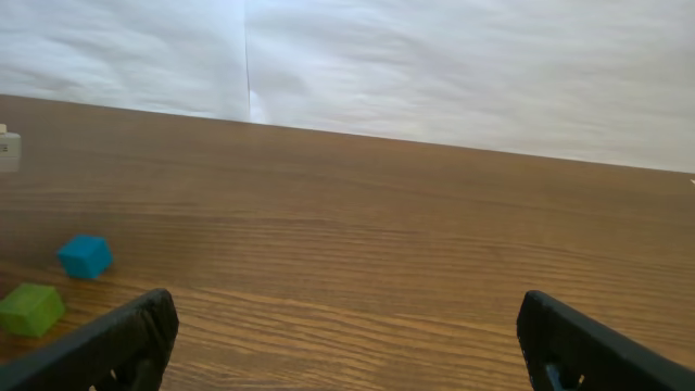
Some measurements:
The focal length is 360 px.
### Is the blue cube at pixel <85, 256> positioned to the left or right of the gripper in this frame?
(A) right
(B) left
B

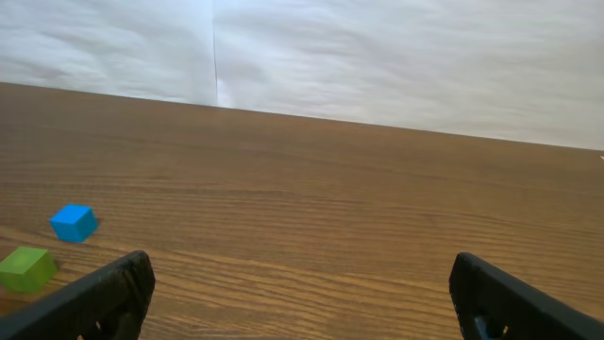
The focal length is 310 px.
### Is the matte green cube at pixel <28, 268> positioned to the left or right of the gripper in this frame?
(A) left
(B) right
A

